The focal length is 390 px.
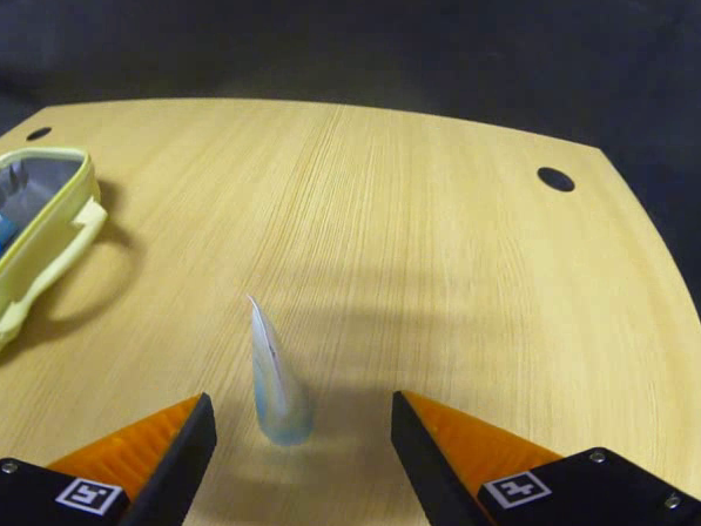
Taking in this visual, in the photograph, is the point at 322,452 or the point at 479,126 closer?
the point at 322,452

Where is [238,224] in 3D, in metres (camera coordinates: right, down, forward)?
(-0.104, -0.040, 0.342)

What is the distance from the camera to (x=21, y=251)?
20.4 centimetres

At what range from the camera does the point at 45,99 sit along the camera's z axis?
1.658ft

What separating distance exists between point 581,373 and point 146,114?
68.3 cm

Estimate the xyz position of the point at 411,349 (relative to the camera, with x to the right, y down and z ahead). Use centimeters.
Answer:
(4.5, 7.1, 26.6)

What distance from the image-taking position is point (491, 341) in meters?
0.273

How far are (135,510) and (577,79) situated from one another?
0.611 m

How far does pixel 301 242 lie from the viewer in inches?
13.05

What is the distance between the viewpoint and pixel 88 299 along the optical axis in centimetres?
26.7

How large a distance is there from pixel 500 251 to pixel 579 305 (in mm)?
96

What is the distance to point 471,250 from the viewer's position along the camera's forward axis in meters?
0.335

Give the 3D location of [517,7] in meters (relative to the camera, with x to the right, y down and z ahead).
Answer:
(0.223, -0.342, 0.328)

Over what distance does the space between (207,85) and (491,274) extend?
1.646 ft

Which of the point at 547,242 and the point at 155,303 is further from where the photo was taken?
the point at 547,242

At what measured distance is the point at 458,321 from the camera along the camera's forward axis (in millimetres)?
284

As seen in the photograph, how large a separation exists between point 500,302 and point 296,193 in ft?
0.756

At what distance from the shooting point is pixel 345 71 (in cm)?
45.9

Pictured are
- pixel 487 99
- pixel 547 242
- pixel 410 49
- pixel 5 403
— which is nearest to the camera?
pixel 5 403

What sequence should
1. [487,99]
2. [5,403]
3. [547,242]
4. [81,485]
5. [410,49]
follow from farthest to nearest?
1. [487,99]
2. [410,49]
3. [547,242]
4. [5,403]
5. [81,485]

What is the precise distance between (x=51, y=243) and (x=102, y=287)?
2.55 inches

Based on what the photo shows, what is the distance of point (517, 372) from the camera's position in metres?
0.254
